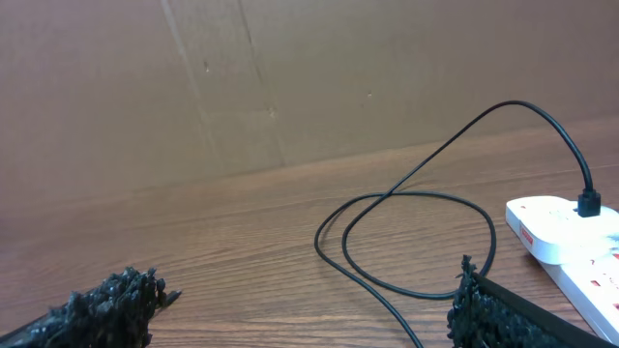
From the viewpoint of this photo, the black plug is 10.0 in away.
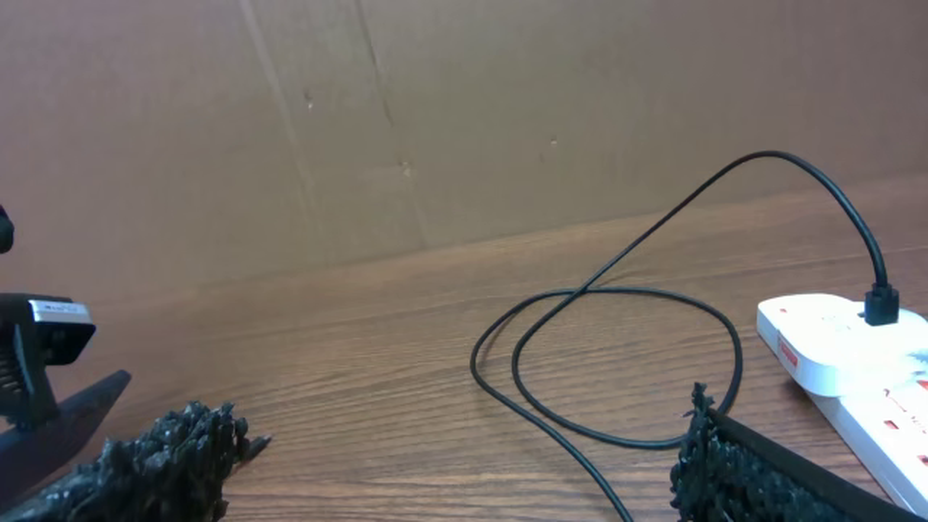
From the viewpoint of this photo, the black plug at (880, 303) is 10.0 in away.
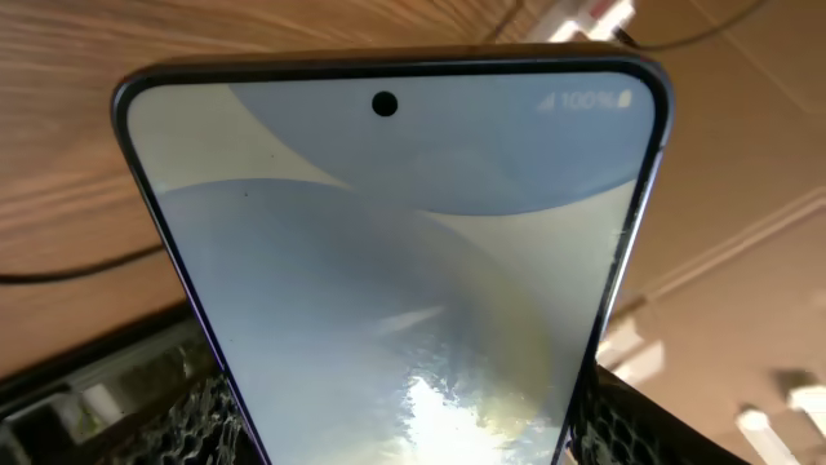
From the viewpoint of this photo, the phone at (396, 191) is 2.6 in away.
